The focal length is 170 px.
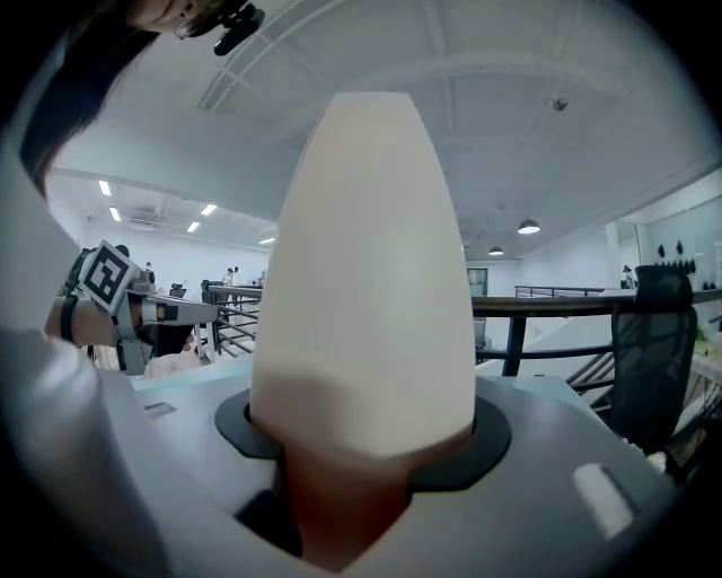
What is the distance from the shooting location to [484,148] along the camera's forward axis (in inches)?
84.73

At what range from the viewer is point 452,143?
229.3 centimetres

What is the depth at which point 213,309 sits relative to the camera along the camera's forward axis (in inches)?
7.86

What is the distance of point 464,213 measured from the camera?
4189 millimetres

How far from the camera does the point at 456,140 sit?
7.235 ft

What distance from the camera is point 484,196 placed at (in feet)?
10.895

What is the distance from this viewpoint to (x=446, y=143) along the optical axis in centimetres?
234.0

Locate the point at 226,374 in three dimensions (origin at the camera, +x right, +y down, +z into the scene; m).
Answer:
(-0.451, 0.310, 0.436)

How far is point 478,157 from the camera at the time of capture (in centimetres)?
238.8

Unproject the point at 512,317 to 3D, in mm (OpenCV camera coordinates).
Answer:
(582, 141, 522)

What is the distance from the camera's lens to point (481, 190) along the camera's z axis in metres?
3.158
